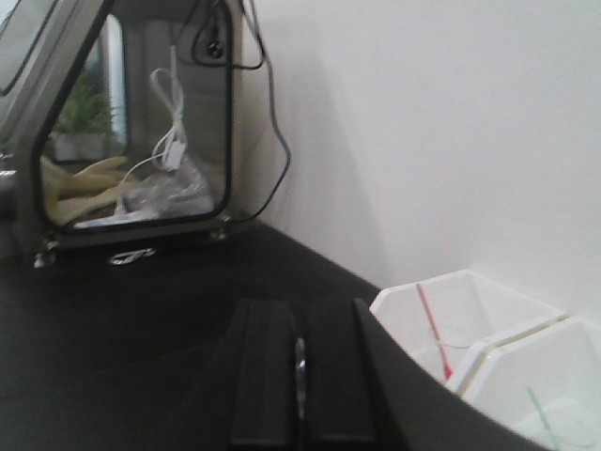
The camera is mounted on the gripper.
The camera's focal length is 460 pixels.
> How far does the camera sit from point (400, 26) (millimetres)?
Approximately 785 millimetres.
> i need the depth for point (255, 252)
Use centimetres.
Depth: 107.9 centimetres.
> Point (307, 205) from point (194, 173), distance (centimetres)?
Estimated: 26.5 centimetres.
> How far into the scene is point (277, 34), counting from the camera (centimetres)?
Roughly 107.8 centimetres from the viewpoint.
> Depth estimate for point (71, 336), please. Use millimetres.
Roughly 675 millimetres from the viewpoint.
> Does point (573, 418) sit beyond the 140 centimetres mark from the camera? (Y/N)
N
